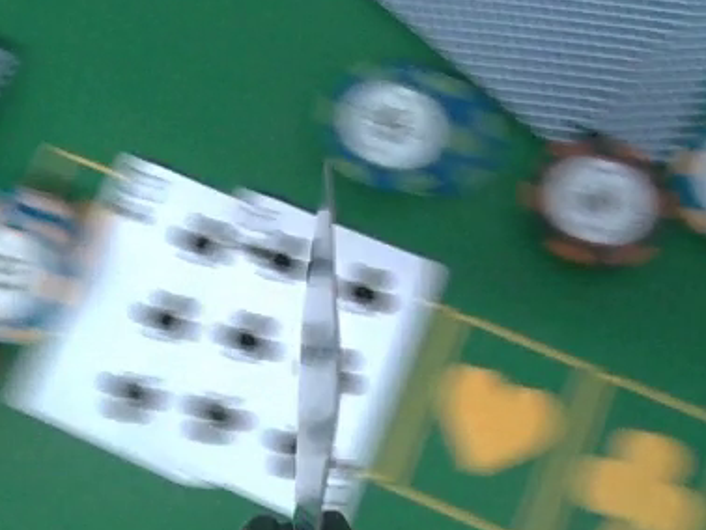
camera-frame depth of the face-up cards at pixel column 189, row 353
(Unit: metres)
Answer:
The depth is 0.218 metres.
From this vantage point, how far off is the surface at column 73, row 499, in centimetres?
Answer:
Depth: 21.0 centimetres.
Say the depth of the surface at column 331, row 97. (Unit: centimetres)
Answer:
The surface at column 331, row 97 sits about 23.7 centimetres away.
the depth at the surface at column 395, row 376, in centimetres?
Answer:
Its depth is about 21.9 centimetres.
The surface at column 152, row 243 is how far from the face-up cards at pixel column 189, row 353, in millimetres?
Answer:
About 36 millimetres, straight-line.
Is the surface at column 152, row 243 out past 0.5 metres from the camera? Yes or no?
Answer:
No.
